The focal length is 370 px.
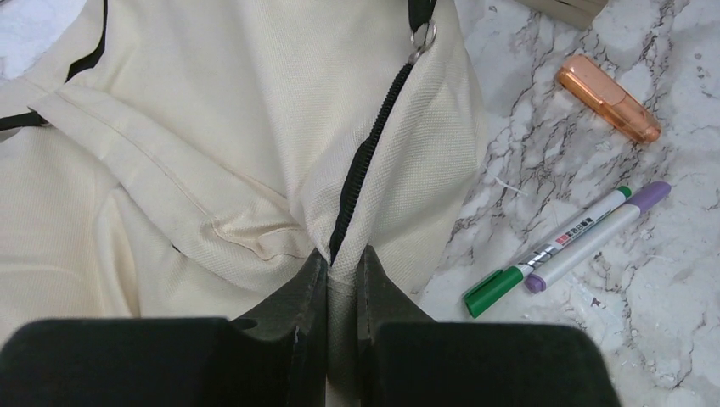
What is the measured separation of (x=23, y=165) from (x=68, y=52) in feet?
0.317

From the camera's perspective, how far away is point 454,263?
0.801ft

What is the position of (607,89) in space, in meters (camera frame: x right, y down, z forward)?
(0.180, -0.088, 0.269)

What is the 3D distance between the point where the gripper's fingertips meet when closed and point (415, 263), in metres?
0.035

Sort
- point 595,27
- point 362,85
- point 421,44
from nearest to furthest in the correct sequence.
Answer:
point 421,44 < point 362,85 < point 595,27

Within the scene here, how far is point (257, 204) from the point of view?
197mm

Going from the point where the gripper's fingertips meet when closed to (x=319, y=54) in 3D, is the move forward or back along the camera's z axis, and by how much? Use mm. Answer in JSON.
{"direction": "forward", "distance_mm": 24}

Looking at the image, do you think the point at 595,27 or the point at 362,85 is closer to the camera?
the point at 362,85

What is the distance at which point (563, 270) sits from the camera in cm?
23.2

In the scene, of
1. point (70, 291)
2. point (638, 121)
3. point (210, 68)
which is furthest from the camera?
point (638, 121)

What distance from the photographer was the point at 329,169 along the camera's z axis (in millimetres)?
142

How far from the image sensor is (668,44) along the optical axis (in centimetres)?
29.6

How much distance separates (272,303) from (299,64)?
122 millimetres

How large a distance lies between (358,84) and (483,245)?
0.461 ft

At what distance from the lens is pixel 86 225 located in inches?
8.42

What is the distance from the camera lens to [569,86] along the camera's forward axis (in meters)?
0.278

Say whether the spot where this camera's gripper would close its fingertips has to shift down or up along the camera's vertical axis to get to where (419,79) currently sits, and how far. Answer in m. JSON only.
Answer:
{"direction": "up", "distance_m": 0.068}

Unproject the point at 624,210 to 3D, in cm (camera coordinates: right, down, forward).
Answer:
(17.4, 0.2, 24.3)

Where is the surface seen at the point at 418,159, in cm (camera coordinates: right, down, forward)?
(2.2, -1.9, 14.6)

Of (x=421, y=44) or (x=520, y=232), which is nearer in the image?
(x=421, y=44)

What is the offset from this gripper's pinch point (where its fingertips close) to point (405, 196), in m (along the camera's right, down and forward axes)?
(0.024, -0.023, -0.003)

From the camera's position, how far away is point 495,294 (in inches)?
9.01

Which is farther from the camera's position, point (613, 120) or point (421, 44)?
point (613, 120)

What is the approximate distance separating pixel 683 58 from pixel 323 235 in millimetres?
341

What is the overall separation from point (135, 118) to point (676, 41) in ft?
1.345

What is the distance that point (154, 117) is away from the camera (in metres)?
0.231

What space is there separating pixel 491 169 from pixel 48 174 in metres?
0.286
